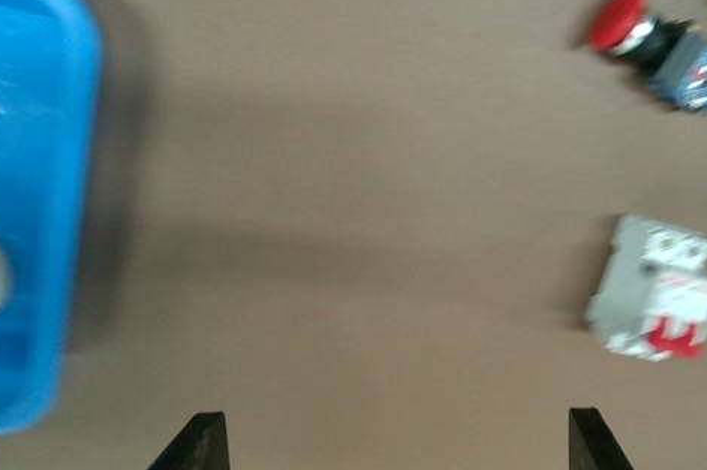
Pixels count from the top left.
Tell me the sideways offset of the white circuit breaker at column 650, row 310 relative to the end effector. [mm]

right 128 mm

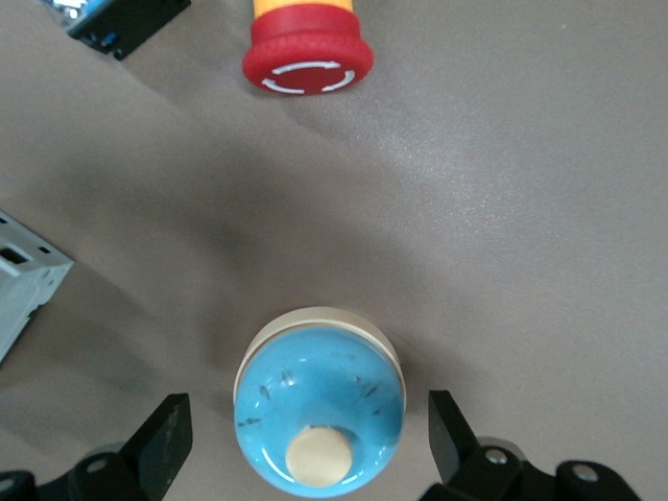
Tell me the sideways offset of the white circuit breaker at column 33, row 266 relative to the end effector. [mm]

left 87 mm

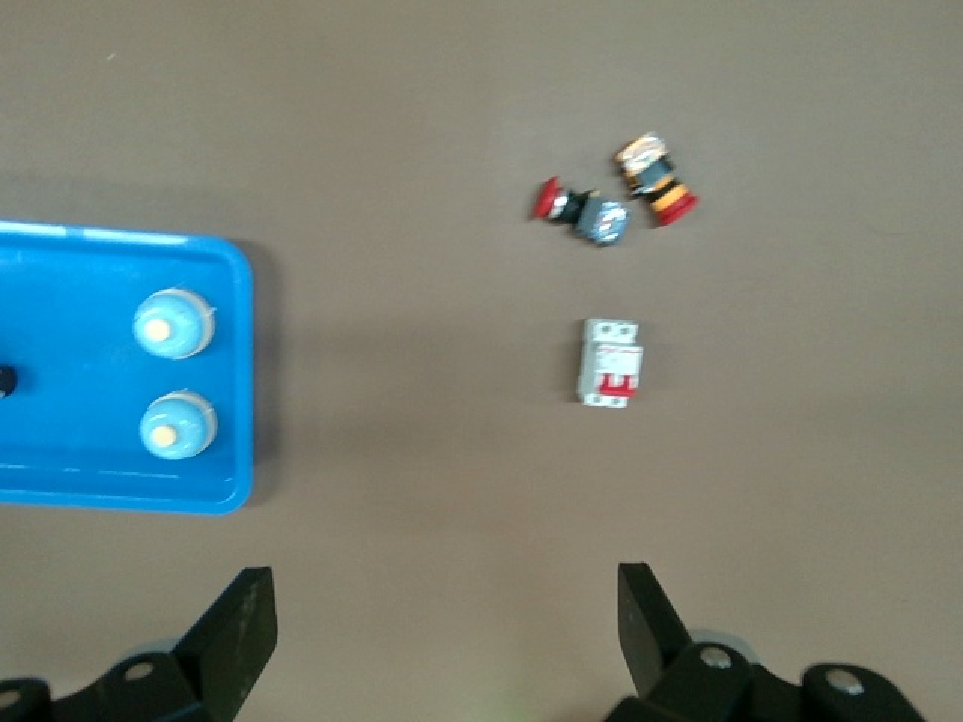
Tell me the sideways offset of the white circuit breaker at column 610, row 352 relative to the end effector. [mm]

right 121 mm

